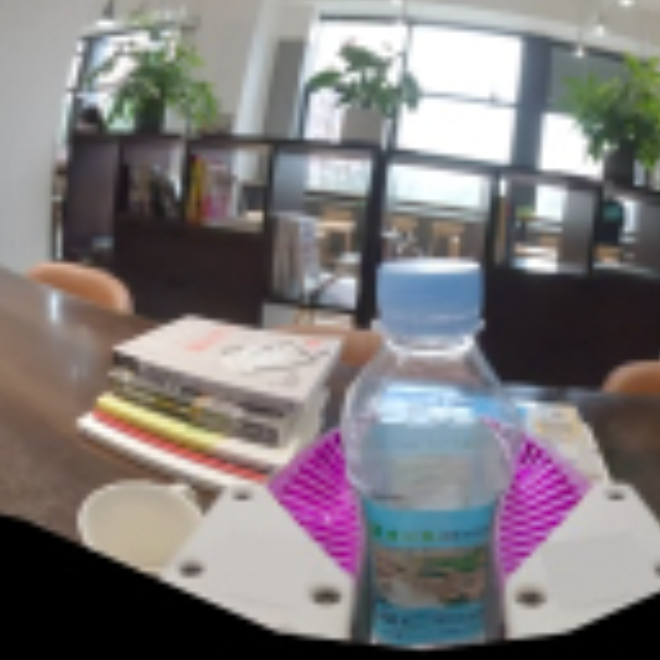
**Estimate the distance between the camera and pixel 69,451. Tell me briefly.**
About 1.3 feet.

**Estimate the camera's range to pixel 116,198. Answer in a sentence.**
Pixel 116,198 sits about 5.6 feet away.

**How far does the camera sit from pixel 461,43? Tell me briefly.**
Around 16.7 feet.

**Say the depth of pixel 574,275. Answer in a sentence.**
It's about 4.4 feet away.

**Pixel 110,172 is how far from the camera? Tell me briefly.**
Around 6.9 feet.

